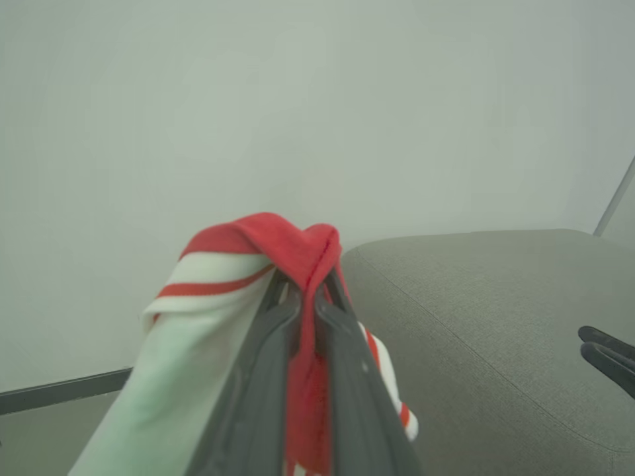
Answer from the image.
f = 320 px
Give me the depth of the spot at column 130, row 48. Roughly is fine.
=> 421 mm
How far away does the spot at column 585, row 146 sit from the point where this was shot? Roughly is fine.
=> 1103 mm
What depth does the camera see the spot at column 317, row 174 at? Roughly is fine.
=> 649 mm
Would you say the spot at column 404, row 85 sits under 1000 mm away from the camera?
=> yes
